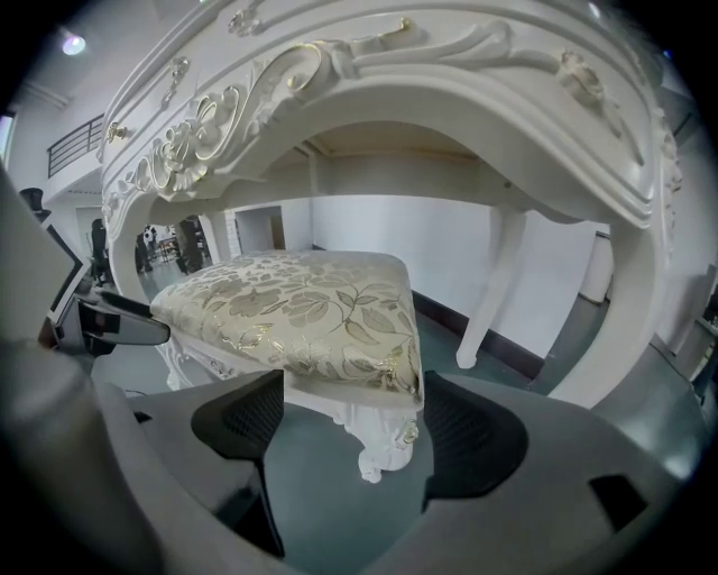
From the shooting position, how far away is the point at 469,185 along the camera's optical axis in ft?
0.962

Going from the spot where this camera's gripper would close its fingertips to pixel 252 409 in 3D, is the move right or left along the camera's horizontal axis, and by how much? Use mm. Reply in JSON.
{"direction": "left", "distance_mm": 37}

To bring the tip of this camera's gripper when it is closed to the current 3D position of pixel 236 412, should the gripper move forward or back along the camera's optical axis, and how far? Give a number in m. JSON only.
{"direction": "back", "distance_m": 0.060}

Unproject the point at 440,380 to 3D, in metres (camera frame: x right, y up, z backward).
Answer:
(0.040, -0.045, -0.072)

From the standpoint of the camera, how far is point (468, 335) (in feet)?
1.667

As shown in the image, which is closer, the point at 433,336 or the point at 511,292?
the point at 511,292

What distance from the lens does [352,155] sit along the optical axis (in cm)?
30.8

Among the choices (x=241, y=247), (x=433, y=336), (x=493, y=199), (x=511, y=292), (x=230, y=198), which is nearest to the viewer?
(x=493, y=199)

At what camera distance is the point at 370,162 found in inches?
12.27

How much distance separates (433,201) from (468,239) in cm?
24.6

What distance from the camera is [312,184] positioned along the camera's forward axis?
1.076ft

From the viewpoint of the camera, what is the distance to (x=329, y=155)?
0.308m

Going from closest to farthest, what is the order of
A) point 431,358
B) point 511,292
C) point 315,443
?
point 315,443 < point 511,292 < point 431,358

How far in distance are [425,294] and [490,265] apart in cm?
47.7

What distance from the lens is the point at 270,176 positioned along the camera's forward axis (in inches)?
14.19

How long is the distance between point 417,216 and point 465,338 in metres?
0.614

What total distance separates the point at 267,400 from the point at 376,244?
3.656ft

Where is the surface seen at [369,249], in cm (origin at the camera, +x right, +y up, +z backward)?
(8.5, 27.6, -118.6)

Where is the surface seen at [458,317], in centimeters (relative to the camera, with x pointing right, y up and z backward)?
(47.4, -13.5, -72.7)

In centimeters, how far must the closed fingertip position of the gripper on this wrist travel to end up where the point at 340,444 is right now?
43.5

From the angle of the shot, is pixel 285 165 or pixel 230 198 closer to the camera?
pixel 285 165

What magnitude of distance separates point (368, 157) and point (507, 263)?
435 mm

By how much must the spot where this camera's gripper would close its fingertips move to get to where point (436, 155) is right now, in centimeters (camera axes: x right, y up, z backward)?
(16.8, 32.4, -16.8)

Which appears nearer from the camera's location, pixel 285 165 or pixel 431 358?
pixel 285 165

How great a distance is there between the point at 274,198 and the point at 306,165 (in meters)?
0.140

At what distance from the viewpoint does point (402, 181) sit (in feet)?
1.057

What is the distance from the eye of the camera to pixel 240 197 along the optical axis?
0.417 m
